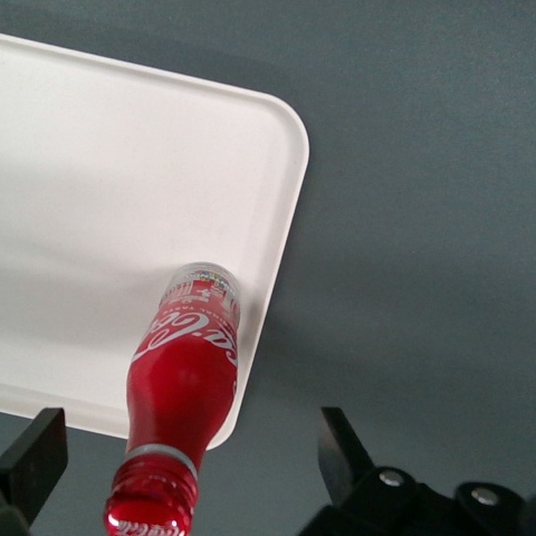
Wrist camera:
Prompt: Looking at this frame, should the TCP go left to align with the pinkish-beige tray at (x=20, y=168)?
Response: yes

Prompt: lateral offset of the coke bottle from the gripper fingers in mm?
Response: 2 mm left

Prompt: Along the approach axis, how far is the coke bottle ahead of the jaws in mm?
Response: 26 mm

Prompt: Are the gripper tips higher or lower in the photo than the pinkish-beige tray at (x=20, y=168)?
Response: lower

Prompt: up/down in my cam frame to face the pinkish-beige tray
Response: up

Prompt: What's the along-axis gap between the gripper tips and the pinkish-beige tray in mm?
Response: 143 mm

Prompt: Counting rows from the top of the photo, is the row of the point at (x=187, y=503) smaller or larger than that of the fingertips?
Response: larger

